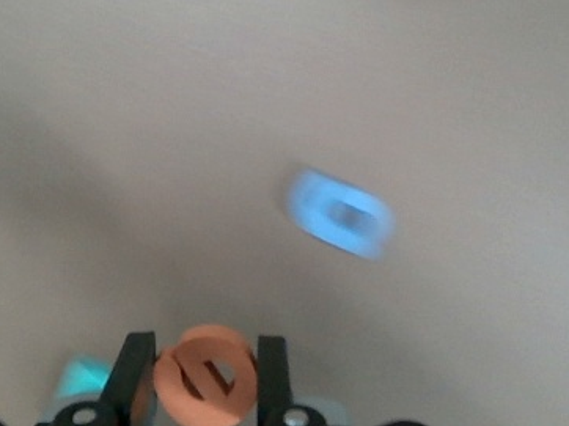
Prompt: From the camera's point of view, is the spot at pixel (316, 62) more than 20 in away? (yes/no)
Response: No.

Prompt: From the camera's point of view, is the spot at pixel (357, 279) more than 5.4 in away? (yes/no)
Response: Yes.

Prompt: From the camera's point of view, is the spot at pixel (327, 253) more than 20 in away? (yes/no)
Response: No.

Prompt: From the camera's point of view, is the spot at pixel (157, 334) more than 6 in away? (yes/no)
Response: Yes.

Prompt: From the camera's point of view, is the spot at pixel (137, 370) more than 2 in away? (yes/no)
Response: Yes.

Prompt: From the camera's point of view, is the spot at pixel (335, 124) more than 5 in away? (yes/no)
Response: Yes.

